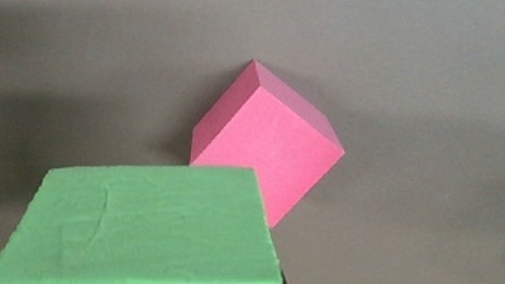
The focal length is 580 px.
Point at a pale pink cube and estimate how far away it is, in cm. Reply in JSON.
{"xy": [260, 126], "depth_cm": 30.6}
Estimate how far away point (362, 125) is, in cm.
36.4
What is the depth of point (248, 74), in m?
0.34
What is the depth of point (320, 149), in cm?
30.8
